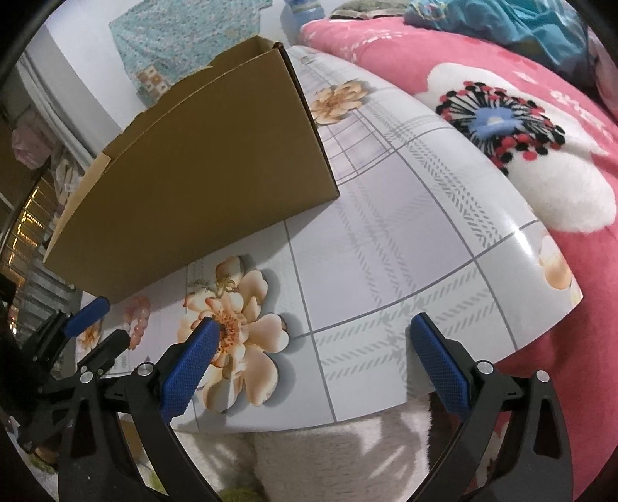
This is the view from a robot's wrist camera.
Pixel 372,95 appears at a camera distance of 195 millimeters.
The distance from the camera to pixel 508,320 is 80 millimeters.
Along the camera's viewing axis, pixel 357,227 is 148 millimeters out.
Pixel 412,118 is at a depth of 159 millimeters.
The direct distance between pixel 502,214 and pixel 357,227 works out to 91 millimeters.
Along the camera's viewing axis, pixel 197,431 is 116 millimeters out.
